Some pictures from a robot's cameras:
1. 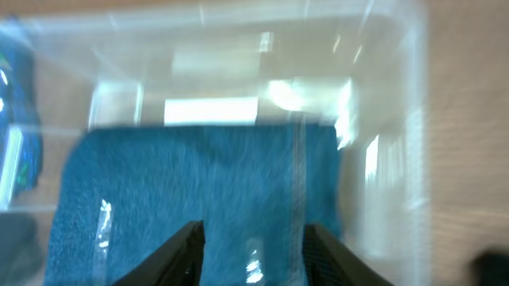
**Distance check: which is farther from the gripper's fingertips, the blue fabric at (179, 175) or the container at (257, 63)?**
The container.

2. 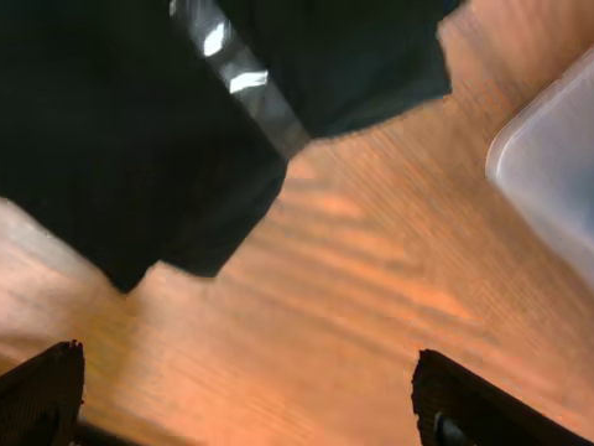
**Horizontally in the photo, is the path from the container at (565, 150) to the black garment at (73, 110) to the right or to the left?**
Left.

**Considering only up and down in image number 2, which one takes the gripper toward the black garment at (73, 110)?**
Up.

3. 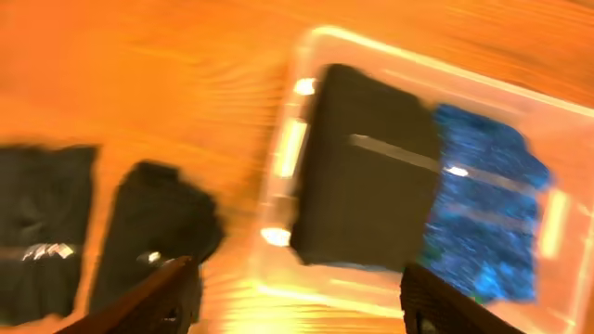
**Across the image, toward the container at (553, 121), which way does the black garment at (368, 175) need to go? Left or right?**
Right.

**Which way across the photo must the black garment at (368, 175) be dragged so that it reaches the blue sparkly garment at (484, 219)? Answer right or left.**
Right.

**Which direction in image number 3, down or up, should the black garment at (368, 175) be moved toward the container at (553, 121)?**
Up.

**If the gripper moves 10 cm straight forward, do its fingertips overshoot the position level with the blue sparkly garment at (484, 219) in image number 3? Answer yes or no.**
No.

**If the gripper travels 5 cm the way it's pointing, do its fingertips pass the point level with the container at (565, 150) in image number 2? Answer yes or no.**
No.

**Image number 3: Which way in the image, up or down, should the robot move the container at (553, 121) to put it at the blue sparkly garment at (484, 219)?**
Down.

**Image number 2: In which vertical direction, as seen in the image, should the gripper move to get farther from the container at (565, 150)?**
Down.

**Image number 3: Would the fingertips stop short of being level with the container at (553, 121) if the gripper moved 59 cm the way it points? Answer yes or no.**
No.

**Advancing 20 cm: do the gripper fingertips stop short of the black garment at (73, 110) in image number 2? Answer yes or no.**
No.

